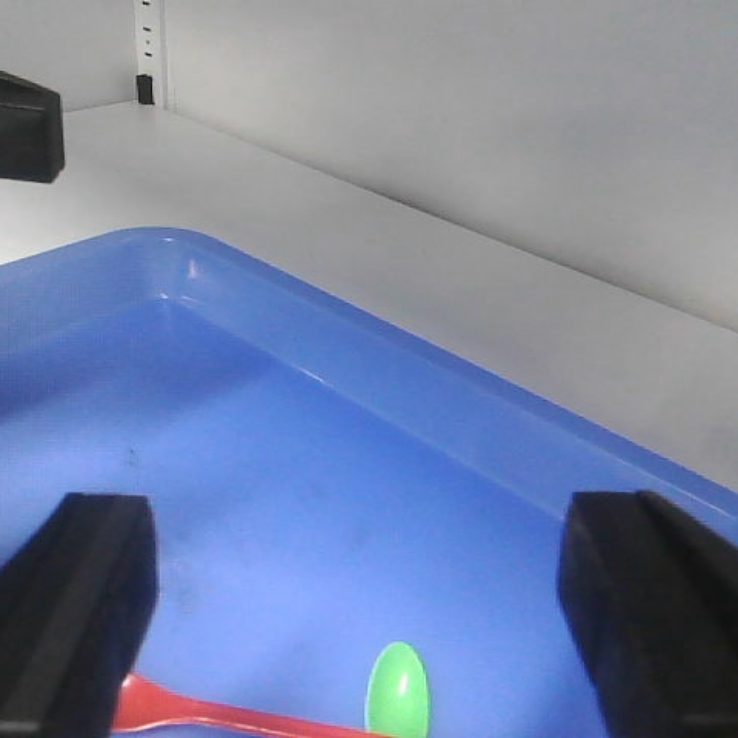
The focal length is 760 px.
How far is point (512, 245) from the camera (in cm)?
49.3
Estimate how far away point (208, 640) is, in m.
0.221
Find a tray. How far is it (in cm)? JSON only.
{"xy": [359, 492], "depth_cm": 27.7}
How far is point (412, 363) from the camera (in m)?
0.309
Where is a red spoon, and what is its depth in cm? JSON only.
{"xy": [146, 706], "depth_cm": 19.7}
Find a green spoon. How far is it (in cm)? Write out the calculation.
Location: (397, 711)
Edge pixels: (368, 689), (428, 689)
Size in the image = 428 − 368 = 60 px
True size ≈ 1.6 cm
Distance = focal length × true size ÷ size in the image = 760 × 1.6 ÷ 60 = 20.3 cm
